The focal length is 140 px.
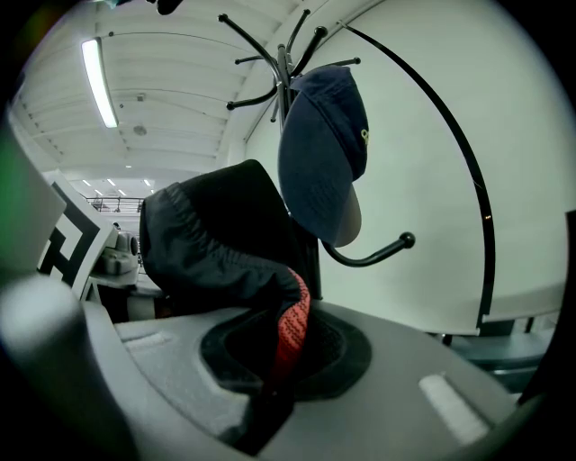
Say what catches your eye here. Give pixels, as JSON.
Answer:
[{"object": "garment", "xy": [216, 235]}]

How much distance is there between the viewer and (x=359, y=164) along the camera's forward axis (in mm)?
116

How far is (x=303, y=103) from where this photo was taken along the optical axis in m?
0.091

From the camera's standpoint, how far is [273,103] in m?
1.144

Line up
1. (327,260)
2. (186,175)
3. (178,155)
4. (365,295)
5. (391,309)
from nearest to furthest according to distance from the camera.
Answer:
(391,309), (365,295), (327,260), (178,155), (186,175)

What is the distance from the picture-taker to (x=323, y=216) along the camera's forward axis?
0.361 feet

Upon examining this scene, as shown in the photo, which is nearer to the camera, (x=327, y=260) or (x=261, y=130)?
(x=327, y=260)

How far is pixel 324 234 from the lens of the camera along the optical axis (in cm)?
11.9

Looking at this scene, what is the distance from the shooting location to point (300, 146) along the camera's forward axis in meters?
0.093

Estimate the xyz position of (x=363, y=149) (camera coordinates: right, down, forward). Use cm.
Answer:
(6.8, -7.3, 10.6)

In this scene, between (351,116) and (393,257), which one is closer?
(351,116)

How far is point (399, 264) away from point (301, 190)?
0.446 meters

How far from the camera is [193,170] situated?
2.288 metres

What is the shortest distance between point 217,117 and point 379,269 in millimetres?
2531

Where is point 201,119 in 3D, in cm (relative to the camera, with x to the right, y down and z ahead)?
(-131.1, -163.4, 149.2)

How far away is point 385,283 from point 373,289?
0.164ft

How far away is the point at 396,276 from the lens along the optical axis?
1.164ft

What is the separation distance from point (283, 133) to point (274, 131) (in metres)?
1.301
